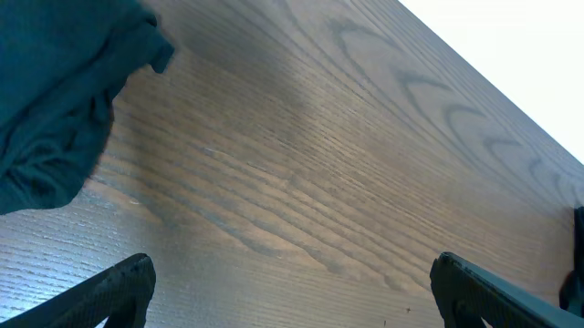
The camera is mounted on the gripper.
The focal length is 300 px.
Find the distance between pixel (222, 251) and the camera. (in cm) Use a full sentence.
From the lens, pixel (222, 251) is about 24.5 cm away.
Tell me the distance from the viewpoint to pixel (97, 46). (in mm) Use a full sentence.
From the viewpoint of this photo, pixel (97, 46) is 189 mm away.
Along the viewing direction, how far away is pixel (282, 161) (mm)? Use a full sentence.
Pixel (282, 161) lies at roughly 280 mm from the camera.
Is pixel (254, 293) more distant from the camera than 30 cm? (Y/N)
N.
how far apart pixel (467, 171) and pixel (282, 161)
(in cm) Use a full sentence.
The real-world distance between pixel (467, 171) and pixel (282, 161) is approximately 29.8 cm.
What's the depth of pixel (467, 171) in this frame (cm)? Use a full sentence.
Pixel (467, 171) lies at roughly 42.4 cm from the camera.
